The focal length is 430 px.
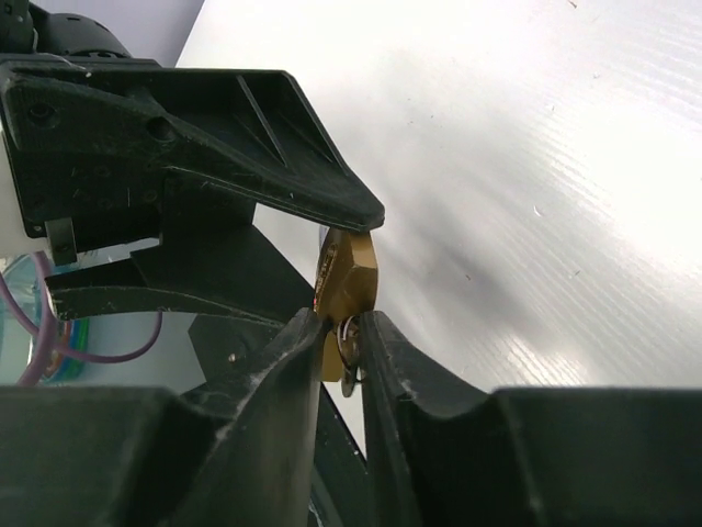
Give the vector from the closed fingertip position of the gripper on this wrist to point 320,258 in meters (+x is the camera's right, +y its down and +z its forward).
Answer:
(-0.008, -0.019, 0.023)

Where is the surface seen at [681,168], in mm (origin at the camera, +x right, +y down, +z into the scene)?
(156, -43, 199)

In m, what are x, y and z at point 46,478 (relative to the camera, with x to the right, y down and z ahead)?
(-0.020, 0.015, 0.029)

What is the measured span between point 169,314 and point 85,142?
16.94 inches

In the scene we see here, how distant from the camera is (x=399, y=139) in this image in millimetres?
318

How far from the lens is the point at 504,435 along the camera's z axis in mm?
31

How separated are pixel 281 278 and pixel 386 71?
0.211 metres

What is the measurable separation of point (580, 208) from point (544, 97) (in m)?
0.071

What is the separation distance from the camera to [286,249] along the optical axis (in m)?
0.397

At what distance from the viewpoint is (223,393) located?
71 millimetres

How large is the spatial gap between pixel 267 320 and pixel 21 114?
112 mm

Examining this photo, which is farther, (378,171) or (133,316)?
(133,316)

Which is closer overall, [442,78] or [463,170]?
[463,170]

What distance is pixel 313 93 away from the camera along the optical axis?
0.396 meters

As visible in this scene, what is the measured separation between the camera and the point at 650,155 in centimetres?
20.9

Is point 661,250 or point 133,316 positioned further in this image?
point 133,316

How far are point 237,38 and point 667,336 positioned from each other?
515 mm

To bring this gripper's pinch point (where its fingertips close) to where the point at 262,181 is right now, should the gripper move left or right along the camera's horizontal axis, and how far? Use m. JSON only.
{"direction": "left", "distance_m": 0.026}

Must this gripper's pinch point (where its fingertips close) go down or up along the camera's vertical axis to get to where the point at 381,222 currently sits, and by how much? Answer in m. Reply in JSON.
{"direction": "up", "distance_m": 0.032}

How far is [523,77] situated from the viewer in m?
0.259

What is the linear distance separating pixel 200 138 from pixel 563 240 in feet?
0.624

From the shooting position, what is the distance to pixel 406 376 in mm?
82

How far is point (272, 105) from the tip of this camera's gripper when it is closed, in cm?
9.4

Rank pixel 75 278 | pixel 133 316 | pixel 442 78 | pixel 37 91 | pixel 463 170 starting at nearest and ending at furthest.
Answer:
pixel 37 91, pixel 75 278, pixel 463 170, pixel 442 78, pixel 133 316

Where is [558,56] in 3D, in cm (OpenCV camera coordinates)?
(12.1, -11.7, 24.6)

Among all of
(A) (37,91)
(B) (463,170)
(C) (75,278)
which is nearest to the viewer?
(A) (37,91)

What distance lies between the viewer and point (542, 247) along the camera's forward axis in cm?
23.8
